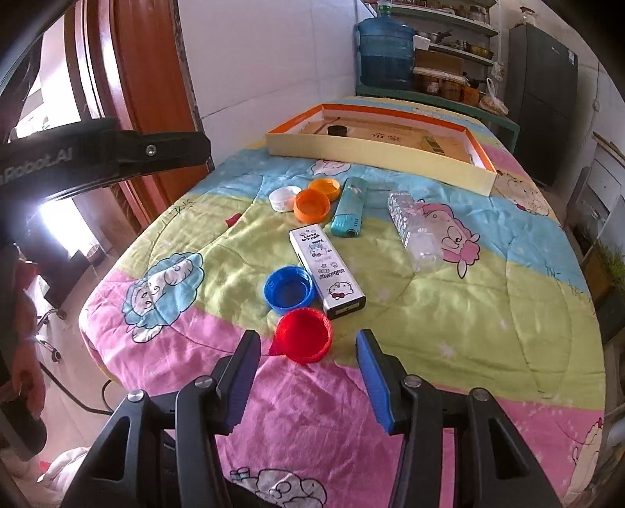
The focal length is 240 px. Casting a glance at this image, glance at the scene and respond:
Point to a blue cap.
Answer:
(288, 289)

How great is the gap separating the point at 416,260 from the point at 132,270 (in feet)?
0.81

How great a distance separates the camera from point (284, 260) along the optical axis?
17.8cm

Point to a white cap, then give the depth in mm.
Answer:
(281, 198), 214 mm

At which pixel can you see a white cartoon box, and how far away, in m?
(328, 266), 0.156 m

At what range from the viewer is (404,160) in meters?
0.24

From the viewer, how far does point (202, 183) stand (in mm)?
279

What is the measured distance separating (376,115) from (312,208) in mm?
347

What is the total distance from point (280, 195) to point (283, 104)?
343mm

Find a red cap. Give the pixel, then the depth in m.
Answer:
(304, 335), 0.121 m

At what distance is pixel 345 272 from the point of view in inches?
5.98

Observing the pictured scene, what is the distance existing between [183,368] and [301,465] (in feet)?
0.29

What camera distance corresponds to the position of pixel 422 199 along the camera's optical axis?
216 mm

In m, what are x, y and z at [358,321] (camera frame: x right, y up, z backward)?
(0.029, -0.029, -0.140)

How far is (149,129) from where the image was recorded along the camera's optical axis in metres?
0.19

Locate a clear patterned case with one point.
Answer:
(413, 222)

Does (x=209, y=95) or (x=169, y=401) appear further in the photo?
(x=209, y=95)

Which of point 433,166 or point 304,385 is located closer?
point 304,385

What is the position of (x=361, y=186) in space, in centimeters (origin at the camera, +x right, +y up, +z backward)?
(5.1, 8.5, -22.1)

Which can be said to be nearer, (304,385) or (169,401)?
(169,401)

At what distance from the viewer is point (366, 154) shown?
0.26 metres

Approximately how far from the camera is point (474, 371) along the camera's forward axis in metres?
0.11

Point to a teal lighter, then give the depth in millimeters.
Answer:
(349, 208), 194 millimeters
